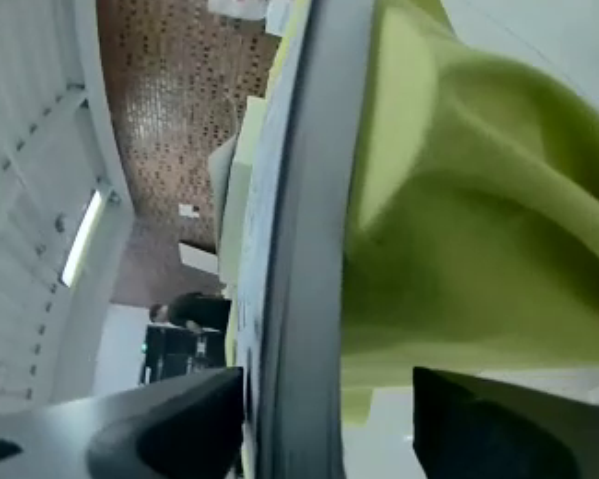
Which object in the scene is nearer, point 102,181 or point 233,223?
point 233,223

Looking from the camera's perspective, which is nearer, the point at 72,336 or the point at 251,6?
the point at 251,6

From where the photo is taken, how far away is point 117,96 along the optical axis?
263.9 cm

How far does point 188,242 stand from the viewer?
16.327 ft

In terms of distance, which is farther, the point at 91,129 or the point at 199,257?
the point at 199,257

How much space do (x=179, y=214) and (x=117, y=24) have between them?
2834mm

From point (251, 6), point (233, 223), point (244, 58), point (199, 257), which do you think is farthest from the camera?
point (199, 257)

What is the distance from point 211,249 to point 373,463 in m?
4.64

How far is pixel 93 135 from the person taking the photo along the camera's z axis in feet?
9.97

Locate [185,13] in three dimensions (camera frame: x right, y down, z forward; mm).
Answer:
(-1047, -1981, 1992)

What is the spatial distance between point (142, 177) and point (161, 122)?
1.05 metres

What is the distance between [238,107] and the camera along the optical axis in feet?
9.26

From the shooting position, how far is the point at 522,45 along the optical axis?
2.092 ft

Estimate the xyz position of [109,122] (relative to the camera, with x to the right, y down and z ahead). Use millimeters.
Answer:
(-2284, -1379, 2877)

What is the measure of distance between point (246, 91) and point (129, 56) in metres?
1.25

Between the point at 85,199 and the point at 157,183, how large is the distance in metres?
1.03

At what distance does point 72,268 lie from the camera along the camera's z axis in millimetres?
2576

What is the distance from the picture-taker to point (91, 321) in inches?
126.31

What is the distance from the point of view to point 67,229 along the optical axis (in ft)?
9.88

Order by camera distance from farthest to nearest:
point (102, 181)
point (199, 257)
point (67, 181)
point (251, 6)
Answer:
1. point (199, 257)
2. point (102, 181)
3. point (67, 181)
4. point (251, 6)

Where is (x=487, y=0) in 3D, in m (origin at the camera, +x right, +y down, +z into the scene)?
(0.742, -0.981, 0.771)

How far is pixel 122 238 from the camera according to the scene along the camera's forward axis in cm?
393.2

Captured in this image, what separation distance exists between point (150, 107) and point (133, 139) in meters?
0.57
